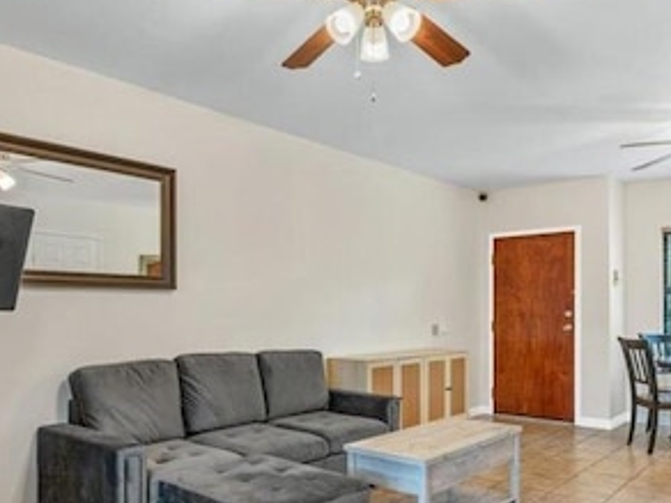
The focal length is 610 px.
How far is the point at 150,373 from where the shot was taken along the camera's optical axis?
3331mm

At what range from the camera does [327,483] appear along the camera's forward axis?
2.48 metres

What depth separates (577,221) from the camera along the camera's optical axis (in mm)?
6006

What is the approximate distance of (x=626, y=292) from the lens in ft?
20.1

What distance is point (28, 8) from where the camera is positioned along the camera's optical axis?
9.00ft

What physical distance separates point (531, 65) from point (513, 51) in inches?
8.9

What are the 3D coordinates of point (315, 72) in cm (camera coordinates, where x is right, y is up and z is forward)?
(-10, 95, 343)

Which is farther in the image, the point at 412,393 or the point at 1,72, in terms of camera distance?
the point at 412,393

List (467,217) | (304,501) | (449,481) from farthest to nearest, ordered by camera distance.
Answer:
(467,217) > (449,481) > (304,501)

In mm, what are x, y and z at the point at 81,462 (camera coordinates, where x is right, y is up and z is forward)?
(-1129, -952, 2663)

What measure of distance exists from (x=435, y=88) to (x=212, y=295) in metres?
1.86

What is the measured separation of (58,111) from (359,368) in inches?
102

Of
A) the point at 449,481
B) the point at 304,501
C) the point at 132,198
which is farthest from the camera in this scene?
the point at 132,198

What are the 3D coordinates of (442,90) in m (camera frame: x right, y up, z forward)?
(0.63, 0.92, 3.71)

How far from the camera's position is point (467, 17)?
2780 mm

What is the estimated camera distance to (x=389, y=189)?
5550 millimetres

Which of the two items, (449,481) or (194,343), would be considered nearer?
(449,481)

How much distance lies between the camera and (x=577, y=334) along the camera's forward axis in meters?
5.90

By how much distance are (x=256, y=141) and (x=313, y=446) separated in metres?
2.15

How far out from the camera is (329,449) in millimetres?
3341

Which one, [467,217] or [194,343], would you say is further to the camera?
[467,217]

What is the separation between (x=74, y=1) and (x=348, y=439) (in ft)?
8.32

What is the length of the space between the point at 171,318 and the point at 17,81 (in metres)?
1.47
